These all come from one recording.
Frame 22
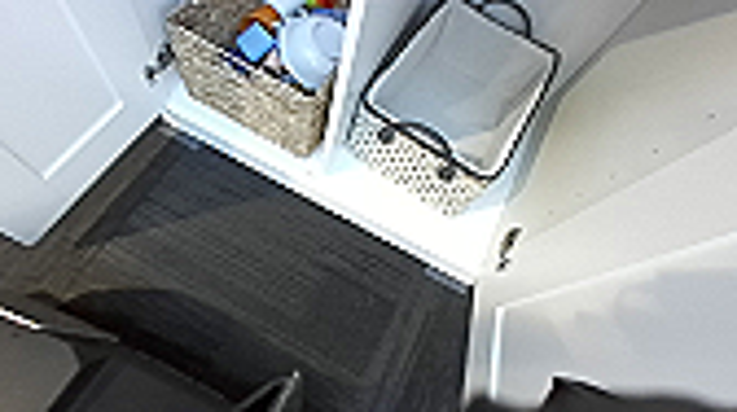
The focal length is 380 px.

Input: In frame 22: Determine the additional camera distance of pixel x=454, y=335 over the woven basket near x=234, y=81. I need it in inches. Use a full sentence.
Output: The camera's distance to pixel x=454, y=335 is greater than its distance to the woven basket near x=234, y=81 by 5.2 inches.
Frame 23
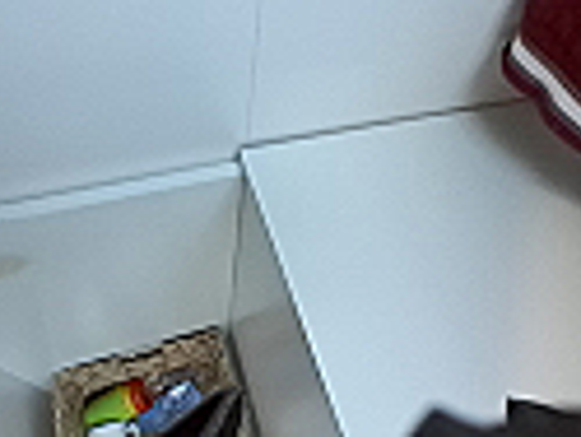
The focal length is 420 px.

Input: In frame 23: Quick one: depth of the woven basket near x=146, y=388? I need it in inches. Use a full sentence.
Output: The picture puts the woven basket near x=146, y=388 at a depth of 34.9 inches.
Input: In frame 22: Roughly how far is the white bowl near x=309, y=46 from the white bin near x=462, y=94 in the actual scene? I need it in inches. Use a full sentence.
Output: The actual distance between the white bowl near x=309, y=46 and the white bin near x=462, y=94 is close to 13.9 inches.
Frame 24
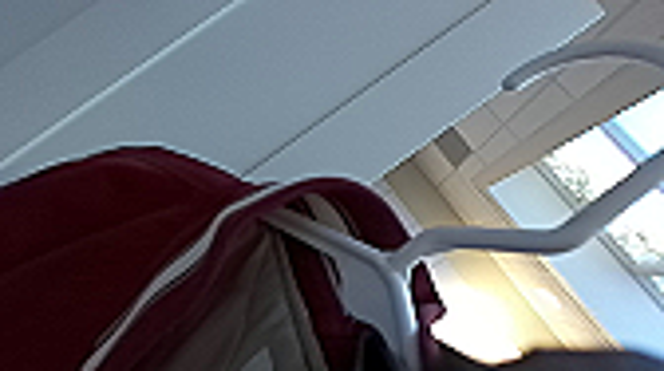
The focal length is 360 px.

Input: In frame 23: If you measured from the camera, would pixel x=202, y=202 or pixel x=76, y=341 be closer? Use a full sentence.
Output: Measured from the camera, the closer of pixel x=202, y=202 and pixel x=76, y=341 is pixel x=202, y=202.
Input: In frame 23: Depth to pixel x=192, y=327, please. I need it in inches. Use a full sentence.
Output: From where the picture was taken, pixel x=192, y=327 is about 32.9 inches away.
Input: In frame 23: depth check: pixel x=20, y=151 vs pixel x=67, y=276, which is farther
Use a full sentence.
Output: Of pixel x=20, y=151 and pixel x=67, y=276, the more remote from the camera is pixel x=67, y=276.
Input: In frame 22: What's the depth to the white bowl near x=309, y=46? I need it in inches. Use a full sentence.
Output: The z-distance from the camera to the white bowl near x=309, y=46 is 30.5 inches.
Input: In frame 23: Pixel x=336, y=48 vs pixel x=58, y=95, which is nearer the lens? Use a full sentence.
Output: Between pixel x=336, y=48 and pixel x=58, y=95, the one more in the foreground is pixel x=58, y=95.
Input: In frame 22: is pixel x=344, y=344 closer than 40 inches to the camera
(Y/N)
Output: Y
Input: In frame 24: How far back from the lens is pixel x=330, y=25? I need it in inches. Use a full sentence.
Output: Pixel x=330, y=25 sits 17.0 inches from the camera.
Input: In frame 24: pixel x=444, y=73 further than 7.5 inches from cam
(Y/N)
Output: Y
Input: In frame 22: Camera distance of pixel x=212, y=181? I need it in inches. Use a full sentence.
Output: Pixel x=212, y=181 sits 34.2 inches from the camera.
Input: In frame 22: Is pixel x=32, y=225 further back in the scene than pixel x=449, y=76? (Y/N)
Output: N
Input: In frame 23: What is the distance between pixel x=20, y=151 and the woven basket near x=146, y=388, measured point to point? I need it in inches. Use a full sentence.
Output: The direct distance between pixel x=20, y=151 and the woven basket near x=146, y=388 works out to 26.6 inches.
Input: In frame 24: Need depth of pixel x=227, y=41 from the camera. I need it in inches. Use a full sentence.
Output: The z-distance from the camera to pixel x=227, y=41 is 17.2 inches.
